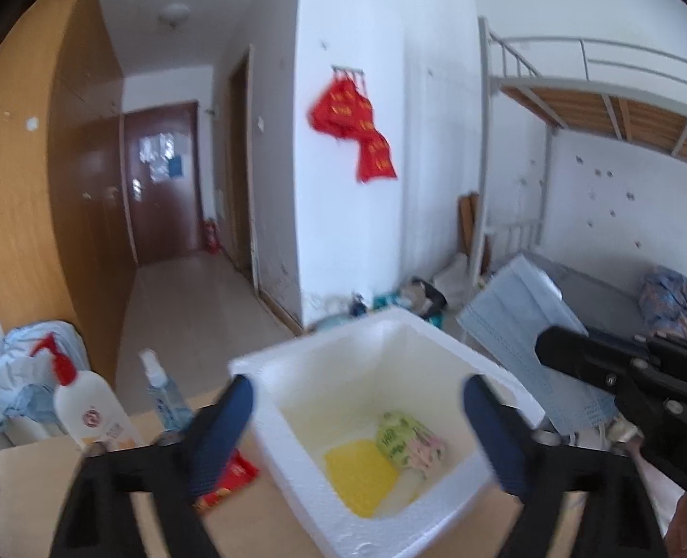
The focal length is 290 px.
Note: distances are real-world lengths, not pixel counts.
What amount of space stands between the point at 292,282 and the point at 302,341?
4.904 ft

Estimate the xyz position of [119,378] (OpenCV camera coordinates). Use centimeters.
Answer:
(-141.0, 58.5, 135.4)

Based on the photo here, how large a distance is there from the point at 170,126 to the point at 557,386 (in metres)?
4.04

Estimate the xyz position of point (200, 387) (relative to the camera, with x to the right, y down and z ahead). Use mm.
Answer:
(-792, 579, 1393)

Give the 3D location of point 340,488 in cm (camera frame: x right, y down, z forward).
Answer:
(-0.5, 19.8, 22.8)

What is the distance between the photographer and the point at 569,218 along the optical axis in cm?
158.9

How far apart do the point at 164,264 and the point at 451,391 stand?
3.82 m

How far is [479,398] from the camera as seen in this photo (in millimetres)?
87

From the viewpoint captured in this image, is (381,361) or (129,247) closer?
(381,361)

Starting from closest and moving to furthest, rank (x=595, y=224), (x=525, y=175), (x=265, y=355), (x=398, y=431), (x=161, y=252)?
(x=265, y=355) < (x=398, y=431) < (x=595, y=224) < (x=525, y=175) < (x=161, y=252)

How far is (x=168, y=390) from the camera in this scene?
283mm

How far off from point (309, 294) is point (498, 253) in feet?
4.63

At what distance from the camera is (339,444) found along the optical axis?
27.5cm

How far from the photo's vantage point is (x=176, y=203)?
320.4 cm

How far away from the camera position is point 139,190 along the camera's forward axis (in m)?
2.86

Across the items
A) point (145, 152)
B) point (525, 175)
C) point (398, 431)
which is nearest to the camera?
point (398, 431)

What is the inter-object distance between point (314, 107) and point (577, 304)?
5.358 feet

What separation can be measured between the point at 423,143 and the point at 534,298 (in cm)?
191.8

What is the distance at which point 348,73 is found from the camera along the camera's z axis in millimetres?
1298

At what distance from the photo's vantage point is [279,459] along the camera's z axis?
0.14 metres

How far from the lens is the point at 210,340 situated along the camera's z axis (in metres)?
1.80

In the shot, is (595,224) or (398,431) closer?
(398,431)

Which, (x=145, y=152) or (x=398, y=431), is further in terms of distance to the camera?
(x=145, y=152)
